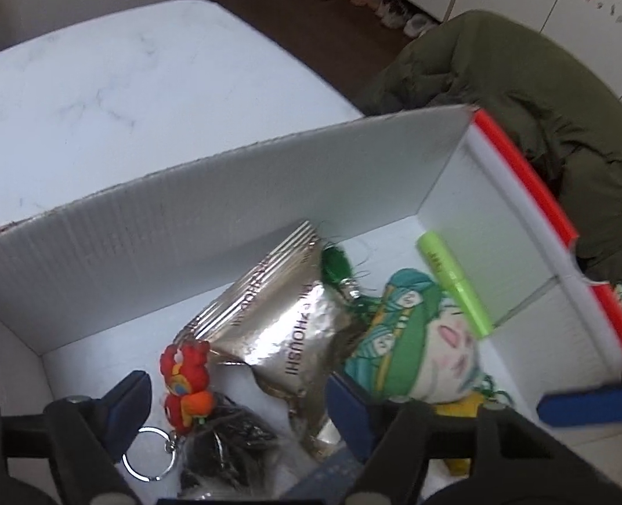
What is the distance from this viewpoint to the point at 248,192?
19.0cm

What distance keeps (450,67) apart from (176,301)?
551 mm

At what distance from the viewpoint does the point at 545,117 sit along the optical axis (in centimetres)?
52.8

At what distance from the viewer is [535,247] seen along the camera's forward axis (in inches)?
8.40

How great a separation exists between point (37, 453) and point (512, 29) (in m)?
0.678

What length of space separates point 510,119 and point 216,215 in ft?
1.689

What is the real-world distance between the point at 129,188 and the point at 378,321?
0.122 metres

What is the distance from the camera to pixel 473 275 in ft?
0.873

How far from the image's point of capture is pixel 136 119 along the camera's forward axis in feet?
1.013

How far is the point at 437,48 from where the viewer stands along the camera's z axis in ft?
1.927

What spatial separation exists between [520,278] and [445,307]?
6.9 centimetres

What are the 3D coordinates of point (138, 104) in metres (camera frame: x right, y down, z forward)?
(-0.136, -0.123, 0.317)

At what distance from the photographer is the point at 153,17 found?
39.2 centimetres

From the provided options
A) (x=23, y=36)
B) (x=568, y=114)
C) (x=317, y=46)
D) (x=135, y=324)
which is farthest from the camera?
(x=317, y=46)

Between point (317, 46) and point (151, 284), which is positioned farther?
point (317, 46)

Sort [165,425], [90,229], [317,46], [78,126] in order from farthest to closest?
[317,46] → [78,126] → [165,425] → [90,229]

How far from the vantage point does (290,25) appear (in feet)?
5.751

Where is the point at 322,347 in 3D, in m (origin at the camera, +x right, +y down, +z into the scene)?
(0.006, 0.045, 0.201)

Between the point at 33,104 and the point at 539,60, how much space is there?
0.618 metres

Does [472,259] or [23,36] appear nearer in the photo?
[472,259]

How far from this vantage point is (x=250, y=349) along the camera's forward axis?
19.5 cm

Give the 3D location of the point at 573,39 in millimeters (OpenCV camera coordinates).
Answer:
(1007, -788, 1244)

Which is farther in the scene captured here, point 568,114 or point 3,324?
point 568,114
